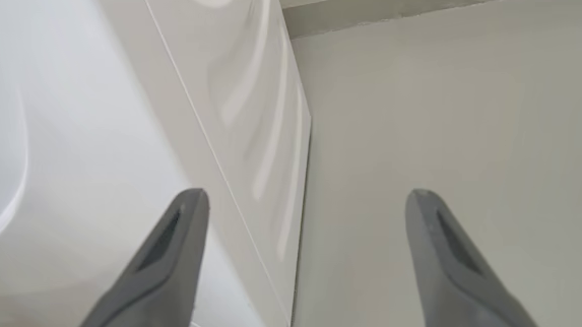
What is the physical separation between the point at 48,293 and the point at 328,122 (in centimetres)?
49.5

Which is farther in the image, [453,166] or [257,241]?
[453,166]

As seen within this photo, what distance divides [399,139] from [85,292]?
1.555 ft

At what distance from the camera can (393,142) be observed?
0.736 metres

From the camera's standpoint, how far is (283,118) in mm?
594

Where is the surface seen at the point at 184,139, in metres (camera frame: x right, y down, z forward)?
(-0.071, -0.016, 0.327)

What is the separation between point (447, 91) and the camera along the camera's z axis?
0.798 meters

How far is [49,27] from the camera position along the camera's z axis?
257 millimetres

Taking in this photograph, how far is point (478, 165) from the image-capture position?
654 mm

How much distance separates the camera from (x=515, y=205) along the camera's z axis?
0.590 metres

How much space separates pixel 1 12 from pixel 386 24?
0.875 metres

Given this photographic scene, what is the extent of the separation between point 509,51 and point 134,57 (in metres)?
0.737

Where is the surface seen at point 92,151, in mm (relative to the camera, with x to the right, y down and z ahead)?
(-127, -8, 316)

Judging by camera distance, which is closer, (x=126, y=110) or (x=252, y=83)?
(x=126, y=110)

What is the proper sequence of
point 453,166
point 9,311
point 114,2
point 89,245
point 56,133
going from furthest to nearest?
point 453,166
point 9,311
point 89,245
point 56,133
point 114,2

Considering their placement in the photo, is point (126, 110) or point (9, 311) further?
point (9, 311)

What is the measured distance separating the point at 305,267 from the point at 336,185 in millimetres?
142

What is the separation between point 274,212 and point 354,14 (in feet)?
2.077

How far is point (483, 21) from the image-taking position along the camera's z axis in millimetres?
928

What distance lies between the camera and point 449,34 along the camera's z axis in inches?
36.49

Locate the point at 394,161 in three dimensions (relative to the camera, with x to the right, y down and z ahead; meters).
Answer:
(0.145, -0.003, 0.705)

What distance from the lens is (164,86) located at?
307 mm

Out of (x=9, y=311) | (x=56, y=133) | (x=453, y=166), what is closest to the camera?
(x=56, y=133)
